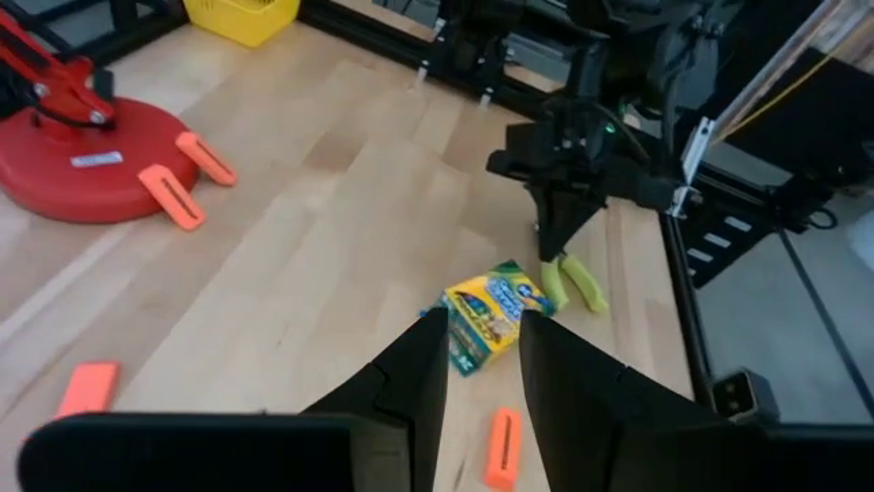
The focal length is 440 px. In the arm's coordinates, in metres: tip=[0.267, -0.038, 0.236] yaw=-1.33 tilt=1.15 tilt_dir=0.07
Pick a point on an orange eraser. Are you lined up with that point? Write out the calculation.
Orange eraser: at (89, 388)
Going straight down, the gripper lands: below the picture
Offset right in the picture ≈ -0.163 m
Offset up in the picture ≈ 0.069 m
Picture right, in the arm's axes = (cos(yaw), sin(yaw)) = (cos(-1.33), sin(-1.33)) = (0.238, -0.971)
Picture up, in the arm's axes = (-sin(yaw), cos(yaw)) = (0.971, 0.238)
Move = offset right × picture right + offset up × picture up = -0.163 × (0.238, -0.971) + 0.069 × (0.971, 0.238) = (0.028, 0.175) m
Goal = tip + move = (0.267, -0.038) + (0.028, 0.175) = (0.295, 0.137) m
Length of the move = √(0.028² + 0.175²) = 0.177 m
Lined up (within 0.02 m)? 0.177 ≥ 0.02, so no
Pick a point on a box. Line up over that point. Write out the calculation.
Box: at (486, 301)
Going straight down, the gripper lands: below the picture
Offset right in the picture ≈ 0.111 m
Offset up in the picture ≈ 0.191 m
Picture right, in the arm's axes = (cos(yaw), sin(yaw)) = (cos(-1.33), sin(-1.33)) = (0.238, -0.971)
Picture up, in the arm's axes = (-sin(yaw), cos(yaw)) = (0.971, 0.238)
Move = offset right × picture right + offset up × picture up = 0.111 × (0.238, -0.971) + 0.191 × (0.971, 0.238) = (0.212, -0.062) m
Goal = tip + move = (0.267, -0.038) + (0.212, -0.062) = (0.479, -0.100) m
Length of the move = √(0.212² + (-0.062)²) = 0.221 m
Already lined up (within 0.02 m)? 0.221 ≥ 0.02, so no
